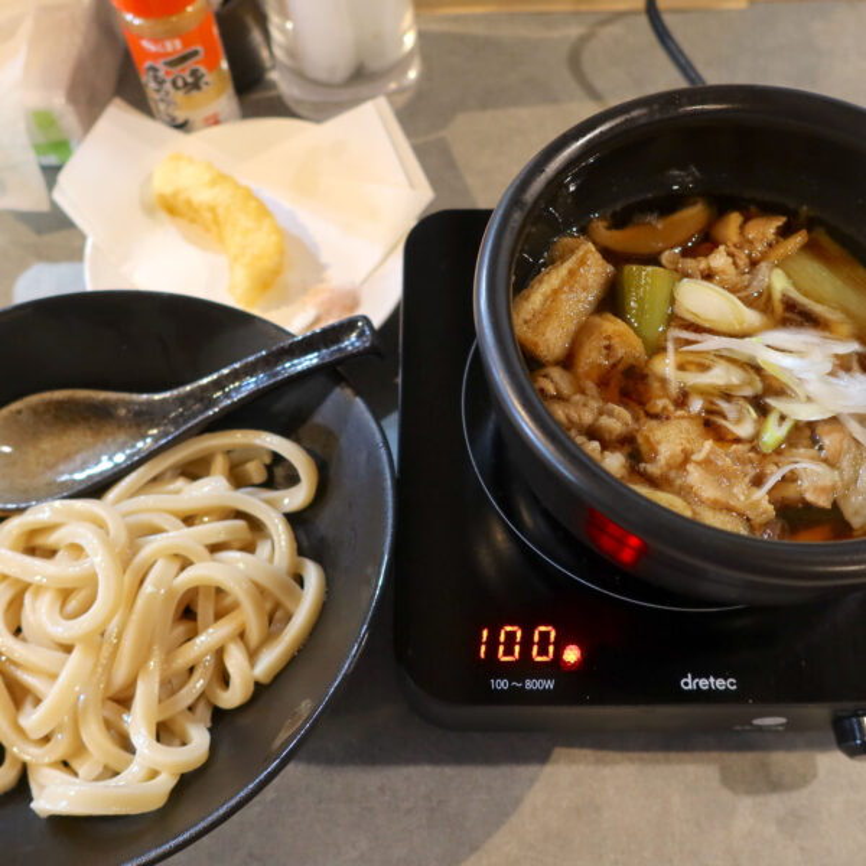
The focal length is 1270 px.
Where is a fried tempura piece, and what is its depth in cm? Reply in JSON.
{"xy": [224, 221], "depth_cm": 56.1}
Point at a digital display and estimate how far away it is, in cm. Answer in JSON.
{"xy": [527, 645], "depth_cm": 44.4}
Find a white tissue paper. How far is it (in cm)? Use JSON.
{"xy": [293, 178], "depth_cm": 59.2}
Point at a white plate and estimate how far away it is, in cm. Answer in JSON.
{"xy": [246, 146], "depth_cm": 59.9}
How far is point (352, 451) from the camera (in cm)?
46.3
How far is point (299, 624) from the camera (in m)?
0.44
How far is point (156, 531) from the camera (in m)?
0.47
